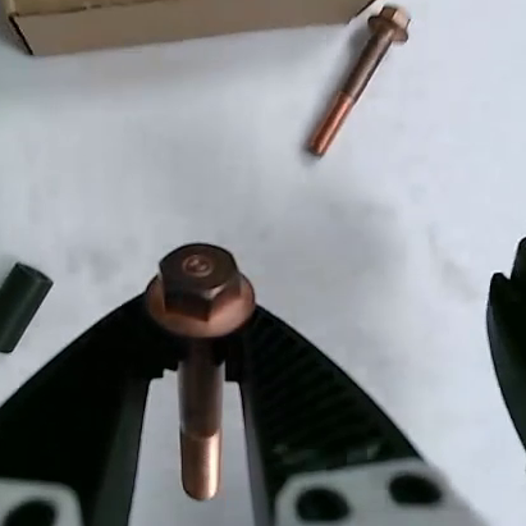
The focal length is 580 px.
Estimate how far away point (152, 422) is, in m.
0.259
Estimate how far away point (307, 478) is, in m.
0.079
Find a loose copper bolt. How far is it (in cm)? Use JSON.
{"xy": [358, 82], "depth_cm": 26.5}
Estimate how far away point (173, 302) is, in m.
0.115
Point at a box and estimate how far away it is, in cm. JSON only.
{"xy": [200, 7], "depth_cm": 22.1}
